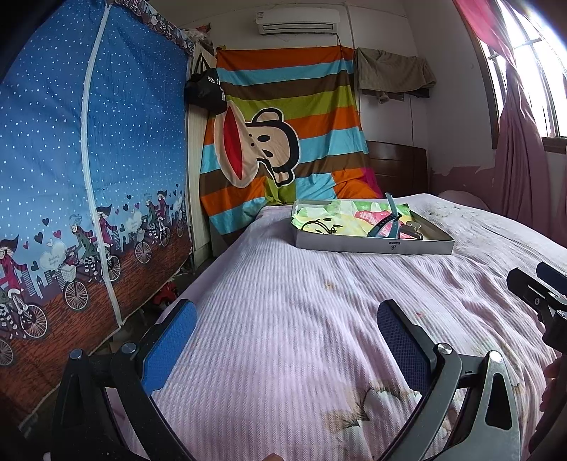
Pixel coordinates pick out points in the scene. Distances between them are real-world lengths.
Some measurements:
Measure how far the spot at pixel [419, 263] and the spot at pixel [129, 112] are from each other. Answer: around 40.2 inches
Measure how far the spot at pixel [159, 299] and the spot at pixel [169, 260] are from each other. Answer: around 7.9 inches
Measure how far the spot at pixel [284, 95] and the spot at pixel [219, 288] are from each other. Answer: around 69.7 inches
distance camera the spot at pixel [169, 260] Answer: around 38.2 inches
Is it the spot at pixel [419, 263] or the spot at pixel [288, 190] that's closer to the camera? Answer: the spot at pixel [419, 263]
From where the camera stands, is the spot at pixel [219, 288] or the spot at pixel [129, 112] closer? Answer: the spot at pixel [219, 288]
How far into the scene is the spot at pixel [159, 299], counting from the camera? Answer: around 35.3 inches
distance from camera to the spot at pixel [284, 95]? Answer: around 59.3 inches
